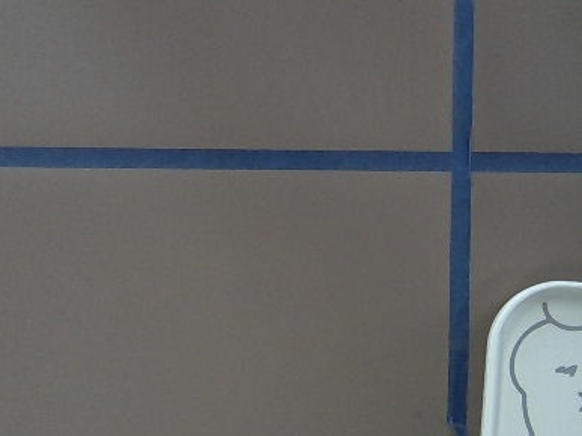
1. Quick one: depth of the surface at <534, 110> (mm)? Leave out the unit.
354
2. I want to know how far the surface at <197, 232> is from the camera. Give it in mm. Leave out the unit.
347
3. Give me the range from the camera to the surface at <166, 102>. Give it in mm. Leave out the unit.
349
